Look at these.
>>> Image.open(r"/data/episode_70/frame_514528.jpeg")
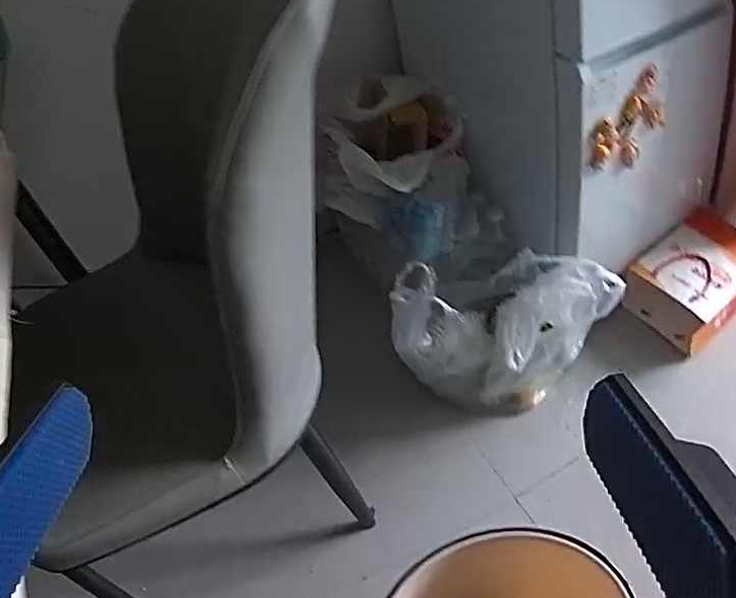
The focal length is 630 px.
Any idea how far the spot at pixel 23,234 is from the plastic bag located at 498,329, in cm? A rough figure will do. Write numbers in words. ninety-three centimetres
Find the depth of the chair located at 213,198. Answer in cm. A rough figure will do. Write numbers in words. forty-four centimetres
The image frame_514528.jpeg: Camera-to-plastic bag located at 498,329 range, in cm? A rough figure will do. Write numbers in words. one hundred two centimetres
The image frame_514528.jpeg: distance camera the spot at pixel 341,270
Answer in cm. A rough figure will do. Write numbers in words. one hundred forty-two centimetres
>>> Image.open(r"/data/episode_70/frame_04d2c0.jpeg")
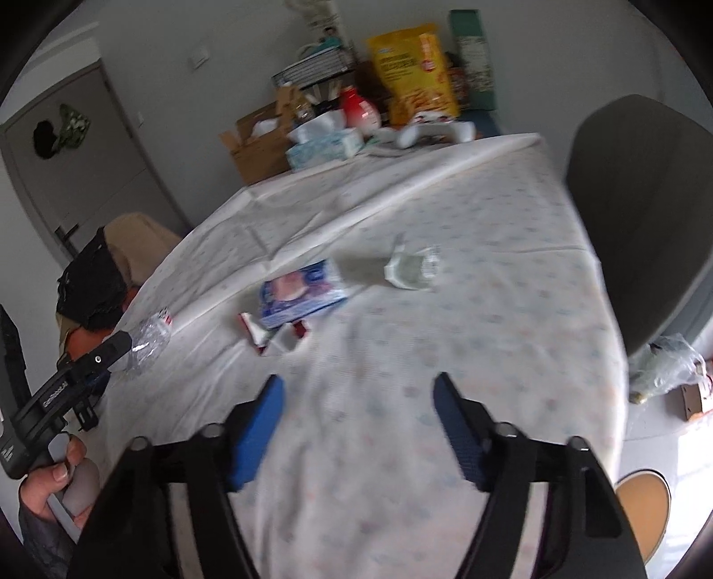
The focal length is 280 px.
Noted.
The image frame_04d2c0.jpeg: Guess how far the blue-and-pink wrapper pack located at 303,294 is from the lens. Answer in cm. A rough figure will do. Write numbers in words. twenty-two centimetres
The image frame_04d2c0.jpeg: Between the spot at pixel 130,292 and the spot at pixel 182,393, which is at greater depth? the spot at pixel 130,292
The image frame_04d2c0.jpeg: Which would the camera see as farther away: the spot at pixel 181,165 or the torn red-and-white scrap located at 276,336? the spot at pixel 181,165
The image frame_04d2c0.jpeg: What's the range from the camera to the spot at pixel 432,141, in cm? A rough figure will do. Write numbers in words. forty-three centimetres
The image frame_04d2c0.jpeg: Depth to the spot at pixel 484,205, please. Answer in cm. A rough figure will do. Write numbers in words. twenty-seven centimetres
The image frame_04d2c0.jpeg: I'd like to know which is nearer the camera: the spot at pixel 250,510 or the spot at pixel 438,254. the spot at pixel 250,510
